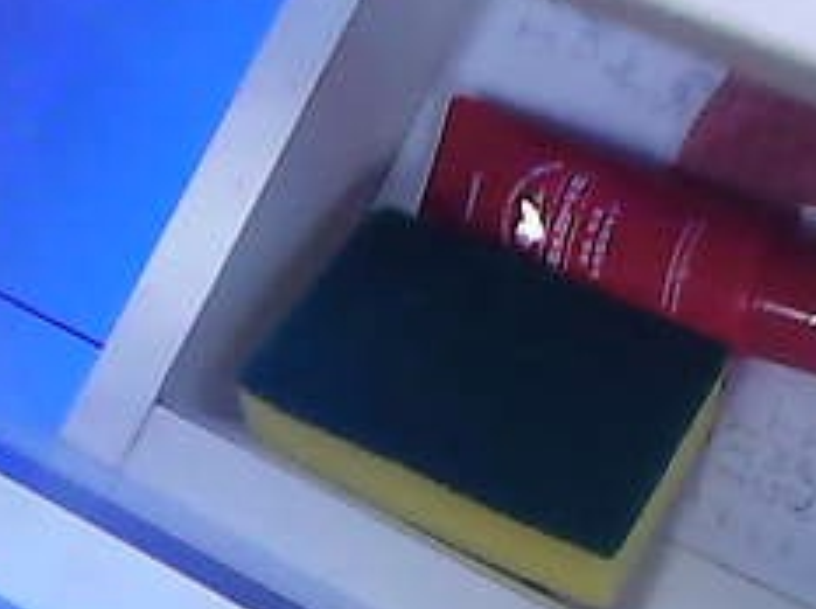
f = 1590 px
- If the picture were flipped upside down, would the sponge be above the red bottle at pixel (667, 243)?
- yes
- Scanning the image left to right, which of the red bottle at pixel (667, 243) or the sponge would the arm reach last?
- the red bottle
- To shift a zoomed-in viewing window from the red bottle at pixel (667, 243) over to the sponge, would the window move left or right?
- left
